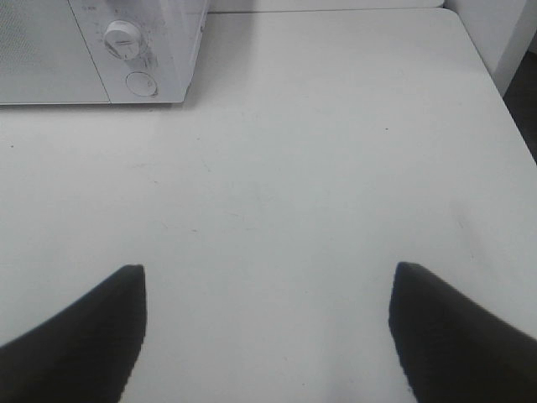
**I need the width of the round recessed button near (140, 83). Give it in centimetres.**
~3.6 centimetres

